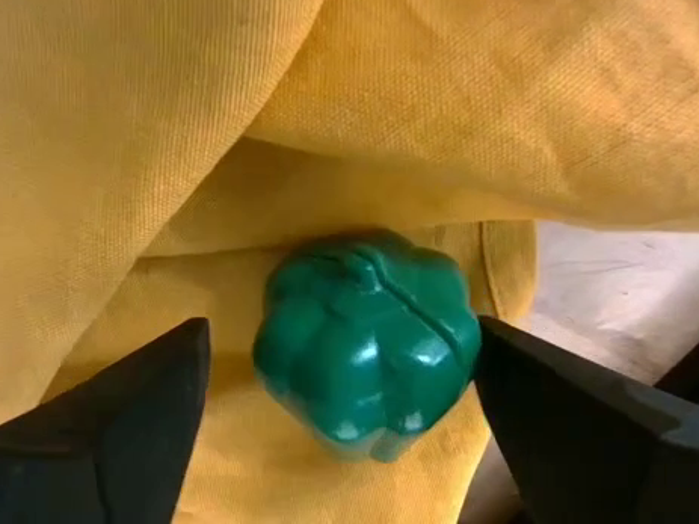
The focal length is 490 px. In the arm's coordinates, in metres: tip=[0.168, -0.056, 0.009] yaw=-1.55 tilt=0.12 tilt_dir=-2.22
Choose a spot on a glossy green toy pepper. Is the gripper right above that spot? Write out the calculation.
Glossy green toy pepper: at (369, 337)
Spot straight below the gripper: (347, 336)
Error right in the picture ≈ 0.000 m
Error up in the picture ≈ 0.011 m
Picture right, in the arm's axes = (cos(yaw), sin(yaw)) = (cos(-1.55), sin(-1.55)) = (0.021, -1.000)
Picture up, in the arm's axes = (-sin(yaw), cos(yaw)) = (1.000, 0.021)
Move = error right × picture right + error up × picture up = 0.000 × (0.021, -1.000) + 0.011 × (1.000, 0.021) = (0.011, 0.000) m
Goal = tip + move = (0.168, -0.056) + (0.011, 0.000) = (0.179, -0.056) m
Length of the move = √(0.011² + 0.000²) = 0.011 m
Lined up (within 0.02 m)? 0.011 < 0.02, so yes
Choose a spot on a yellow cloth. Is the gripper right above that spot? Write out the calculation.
Yellow cloth: at (89, 138)
Spot straight below the gripper: (347, 336)
Error right in the picture ≈ -0.044 m
Error up in the picture ≈ 0.046 m
Picture right, in the arm's axes = (cos(yaw), sin(yaw)) = (cos(-1.55), sin(-1.55)) = (0.021, -1.000)
Picture up, in the arm's axes = (-sin(yaw), cos(yaw)) = (1.000, 0.021)
Move = error right × picture right + error up × picture up = -0.044 × (0.021, -1.000) + 0.046 × (1.000, 0.021) = (0.045, 0.045) m
Goal = tip + move = (0.168, -0.056) + (0.045, 0.045) = (0.213, -0.011) m
Length of the move = √(0.045² + 0.045²) = 0.064 m
Lined up (within 0.02 m)? 0.064 ≥ 0.02, so no
